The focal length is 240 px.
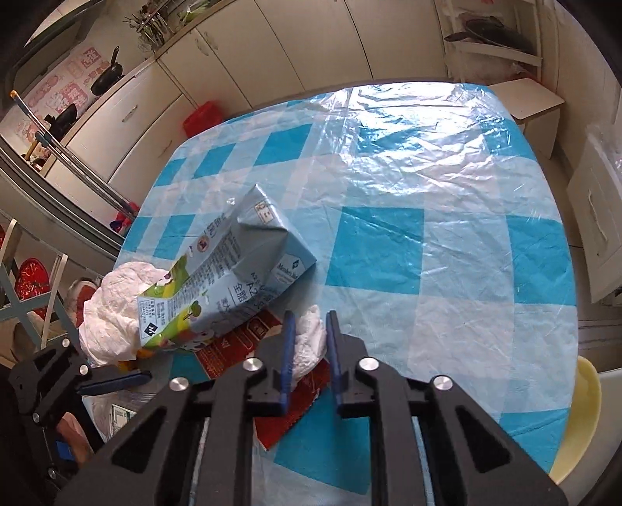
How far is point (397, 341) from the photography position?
111mm

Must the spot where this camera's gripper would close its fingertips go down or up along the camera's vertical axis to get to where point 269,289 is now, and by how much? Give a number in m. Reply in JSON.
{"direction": "up", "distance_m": 0.021}

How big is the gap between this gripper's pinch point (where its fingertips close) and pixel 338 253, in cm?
4.8

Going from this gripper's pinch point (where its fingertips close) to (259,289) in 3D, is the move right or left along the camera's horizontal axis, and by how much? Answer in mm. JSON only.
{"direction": "left", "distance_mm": 27}

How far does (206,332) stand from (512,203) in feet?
0.685

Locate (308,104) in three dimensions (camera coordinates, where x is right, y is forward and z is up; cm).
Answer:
(-0.3, 24.6, 18.9)

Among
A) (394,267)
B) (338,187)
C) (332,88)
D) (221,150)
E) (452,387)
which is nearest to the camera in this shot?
(452,387)

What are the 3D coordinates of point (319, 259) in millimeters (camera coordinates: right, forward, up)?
(5, 151, 1)

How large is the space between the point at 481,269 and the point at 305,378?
11.3 centimetres

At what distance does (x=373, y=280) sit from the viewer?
0.131 metres

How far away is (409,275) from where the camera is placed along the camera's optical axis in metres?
0.123

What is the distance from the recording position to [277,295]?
0.135 meters

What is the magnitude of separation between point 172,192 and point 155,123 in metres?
1.222

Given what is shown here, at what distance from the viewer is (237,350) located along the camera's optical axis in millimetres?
142

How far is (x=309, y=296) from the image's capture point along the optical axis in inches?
5.60

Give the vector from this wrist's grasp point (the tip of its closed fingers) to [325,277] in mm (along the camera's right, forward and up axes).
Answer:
(7, 15, 27)

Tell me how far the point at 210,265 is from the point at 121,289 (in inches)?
3.51

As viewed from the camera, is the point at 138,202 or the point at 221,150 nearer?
the point at 221,150

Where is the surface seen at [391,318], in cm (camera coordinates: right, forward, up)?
(4.2, 11.7, -3.0)

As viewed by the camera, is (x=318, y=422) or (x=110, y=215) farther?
(x=110, y=215)

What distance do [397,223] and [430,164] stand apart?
58 mm

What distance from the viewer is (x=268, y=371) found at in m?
0.080

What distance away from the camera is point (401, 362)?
10.5 cm

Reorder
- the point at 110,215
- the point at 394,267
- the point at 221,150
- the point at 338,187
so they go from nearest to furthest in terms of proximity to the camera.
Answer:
the point at 394,267 → the point at 338,187 → the point at 221,150 → the point at 110,215

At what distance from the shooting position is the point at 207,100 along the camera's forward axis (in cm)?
117.3

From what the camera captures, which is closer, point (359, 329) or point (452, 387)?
point (452, 387)

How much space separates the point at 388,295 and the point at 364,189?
0.079 meters
